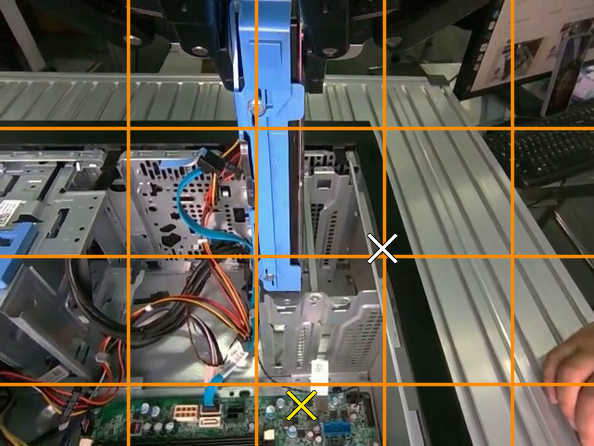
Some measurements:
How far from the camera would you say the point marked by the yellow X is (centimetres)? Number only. 31.9
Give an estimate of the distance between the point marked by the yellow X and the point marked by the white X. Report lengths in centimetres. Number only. 17.0
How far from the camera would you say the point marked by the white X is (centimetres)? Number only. 24.4
